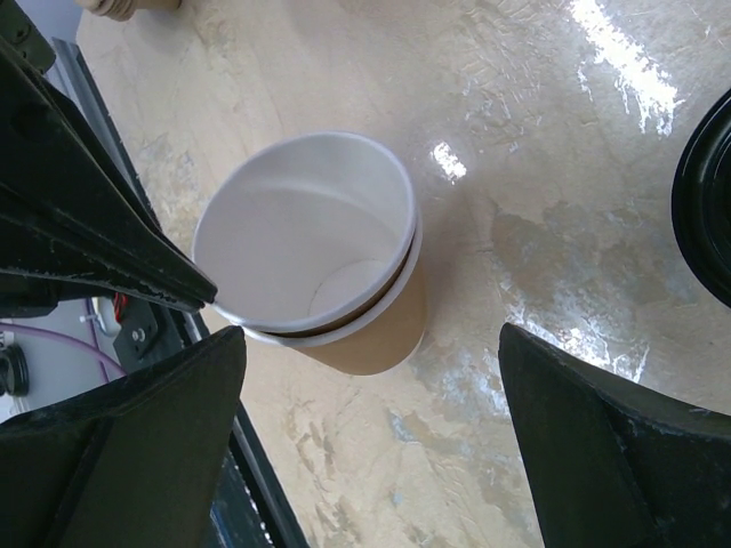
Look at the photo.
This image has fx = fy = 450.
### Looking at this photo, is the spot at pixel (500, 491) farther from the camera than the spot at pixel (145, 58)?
no

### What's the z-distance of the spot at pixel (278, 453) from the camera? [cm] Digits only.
35.4

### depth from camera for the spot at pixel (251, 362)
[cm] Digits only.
36.2

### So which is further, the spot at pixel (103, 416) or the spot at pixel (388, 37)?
spot at pixel (388, 37)

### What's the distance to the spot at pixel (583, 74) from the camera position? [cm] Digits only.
19.3

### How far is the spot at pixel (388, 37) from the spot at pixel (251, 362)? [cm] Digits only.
25.5

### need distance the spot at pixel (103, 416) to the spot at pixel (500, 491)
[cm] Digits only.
21.8

